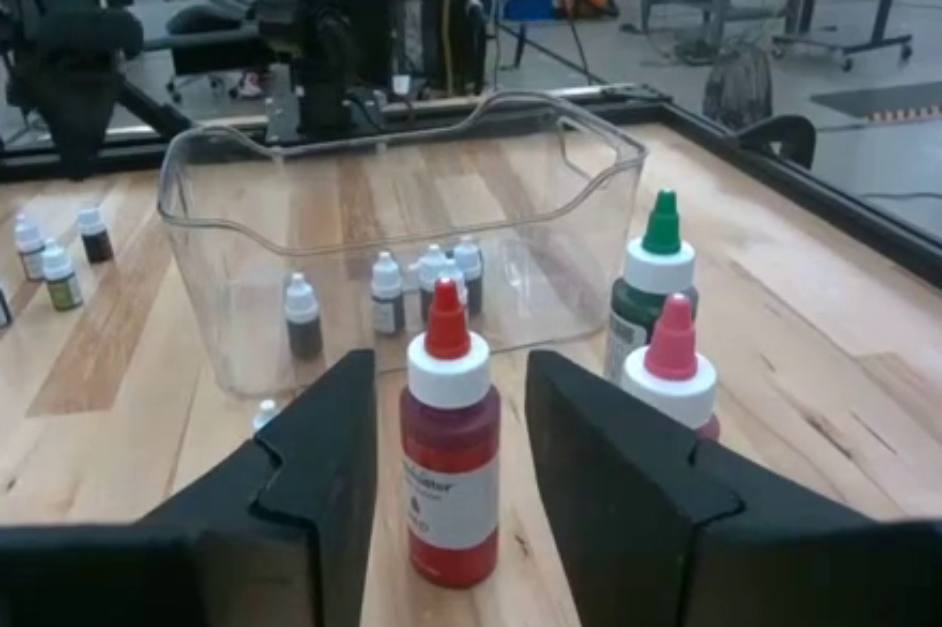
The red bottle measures 0.031m across.
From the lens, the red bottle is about 0.220m away.
